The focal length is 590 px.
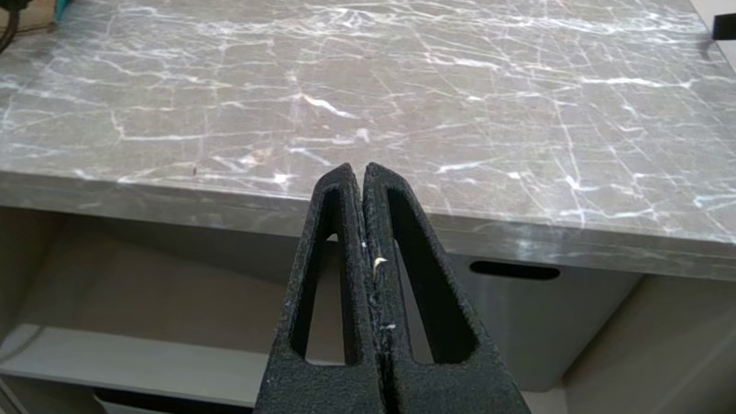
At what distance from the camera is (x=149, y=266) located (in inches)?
31.64

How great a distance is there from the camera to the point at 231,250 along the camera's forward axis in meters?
0.767

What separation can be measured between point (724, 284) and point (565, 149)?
184 mm

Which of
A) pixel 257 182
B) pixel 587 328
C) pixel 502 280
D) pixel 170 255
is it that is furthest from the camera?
pixel 170 255

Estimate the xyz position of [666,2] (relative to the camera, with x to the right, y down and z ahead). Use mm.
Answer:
(268, -186, 556)

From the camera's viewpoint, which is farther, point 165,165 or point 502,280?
point 502,280

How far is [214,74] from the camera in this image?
0.432 metres

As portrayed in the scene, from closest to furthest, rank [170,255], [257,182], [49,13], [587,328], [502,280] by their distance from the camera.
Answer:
[257,182], [49,13], [502,280], [587,328], [170,255]

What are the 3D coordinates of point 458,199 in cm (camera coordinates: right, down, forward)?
(5.4, -0.5, 36.5)

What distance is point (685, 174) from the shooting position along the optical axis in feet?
1.310

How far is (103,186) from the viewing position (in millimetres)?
353

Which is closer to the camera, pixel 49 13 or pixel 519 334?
pixel 49 13

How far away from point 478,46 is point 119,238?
59.4 centimetres

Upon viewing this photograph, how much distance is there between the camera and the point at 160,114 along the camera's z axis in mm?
397

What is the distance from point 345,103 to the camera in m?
0.420

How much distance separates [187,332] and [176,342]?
19 millimetres

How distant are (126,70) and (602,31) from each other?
39.0cm

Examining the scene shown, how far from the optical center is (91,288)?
76.9 centimetres

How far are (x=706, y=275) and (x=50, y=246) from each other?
2.556 feet

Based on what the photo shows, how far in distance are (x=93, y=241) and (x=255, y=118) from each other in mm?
542

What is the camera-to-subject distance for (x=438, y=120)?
415 millimetres

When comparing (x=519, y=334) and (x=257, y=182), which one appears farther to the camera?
(x=519, y=334)

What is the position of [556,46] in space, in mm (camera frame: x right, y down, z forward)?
(151, -131, 492)
